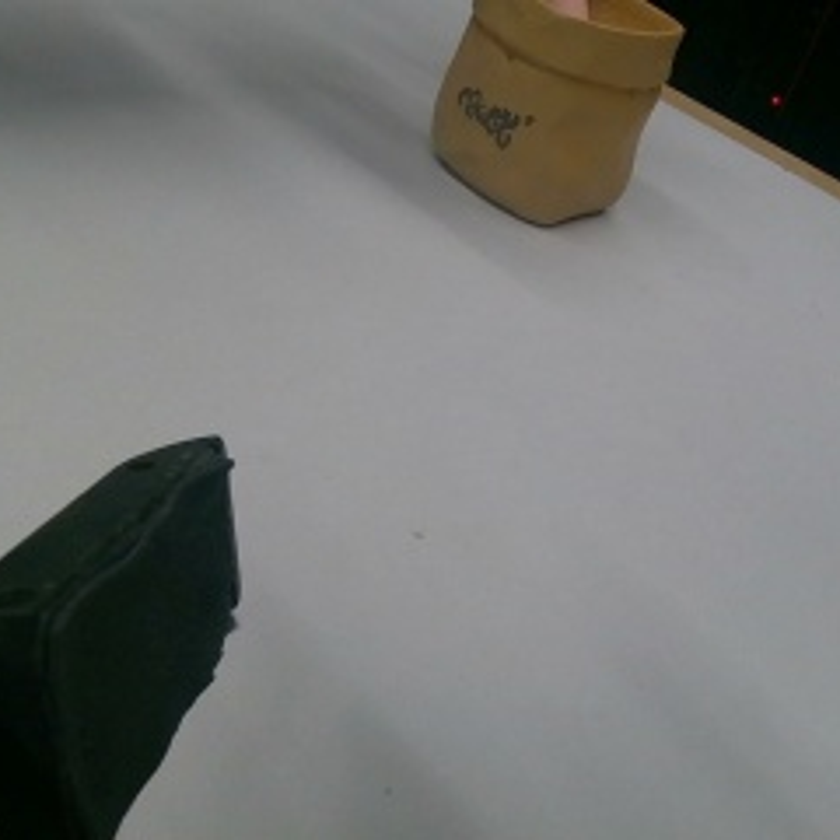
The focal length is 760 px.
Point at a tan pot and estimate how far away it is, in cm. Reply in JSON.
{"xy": [554, 78], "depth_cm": 26.7}
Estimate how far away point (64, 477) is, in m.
0.163
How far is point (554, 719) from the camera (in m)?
0.150
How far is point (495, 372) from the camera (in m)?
0.227
